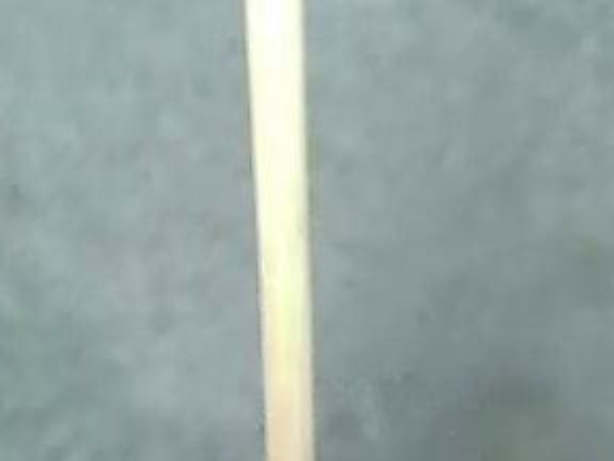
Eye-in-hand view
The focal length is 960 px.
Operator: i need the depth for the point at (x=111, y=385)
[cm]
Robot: 25.6 cm
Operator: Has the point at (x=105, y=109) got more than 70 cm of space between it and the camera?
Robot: no
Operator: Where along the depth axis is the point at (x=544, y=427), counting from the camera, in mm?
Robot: 274 mm
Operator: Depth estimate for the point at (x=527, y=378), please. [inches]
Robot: 10.9 in
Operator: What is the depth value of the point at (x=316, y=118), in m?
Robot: 0.290 m
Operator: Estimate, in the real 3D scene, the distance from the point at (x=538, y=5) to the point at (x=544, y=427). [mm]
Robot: 136 mm
